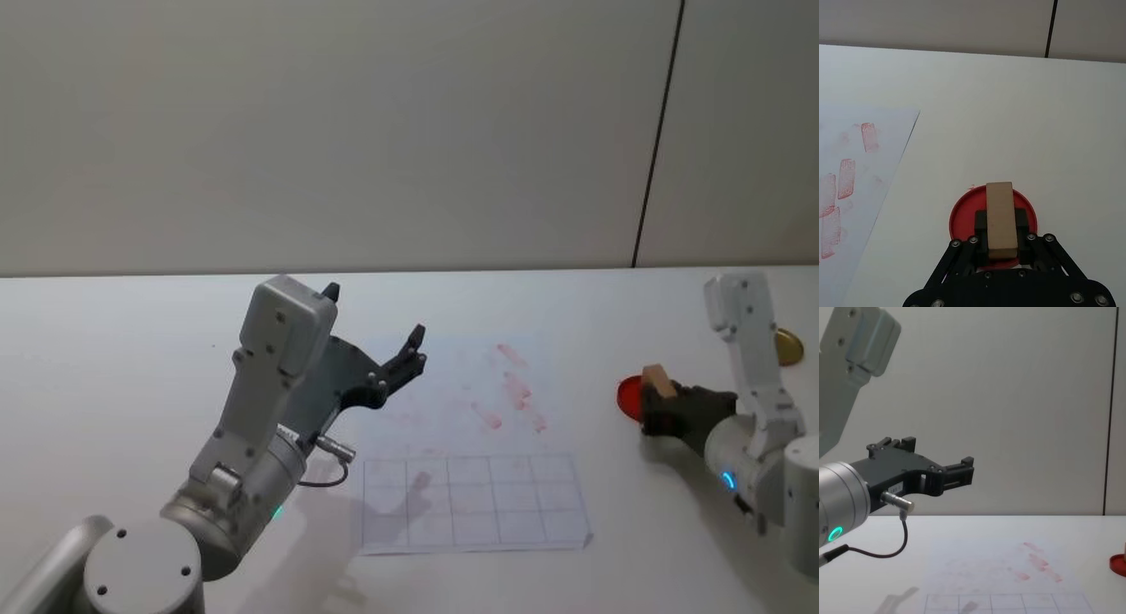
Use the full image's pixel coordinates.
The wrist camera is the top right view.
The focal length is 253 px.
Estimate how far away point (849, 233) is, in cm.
18.7
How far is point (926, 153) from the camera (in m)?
0.23
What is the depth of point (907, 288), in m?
0.17
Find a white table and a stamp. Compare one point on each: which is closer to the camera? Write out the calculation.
White table: at (983, 97), depth ≈ 27.9 cm
Stamp: at (1001, 219), depth ≈ 16.2 cm
Depths: 16.2 < 27.9
Answer: stamp
